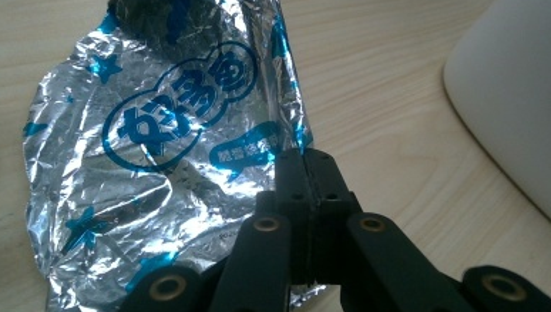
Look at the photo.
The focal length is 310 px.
- the foil wrapper at (163, 161) to the point at (126, 47) straight line: 6 cm.
- distance from the point at (34, 42) to the point at (504, 242): 24 cm.
- range to the foil wrapper at (163, 161): 10 cm.
- depth to the point at (0, 302): 9 cm.
- the point at (443, 17) depth: 25 cm.
- depth of the point at (350, 171): 15 cm.
- the point at (504, 242)-the point at (126, 47) closer to camera: The point at (126, 47).
- the point at (34, 42) camera depth: 13 cm.
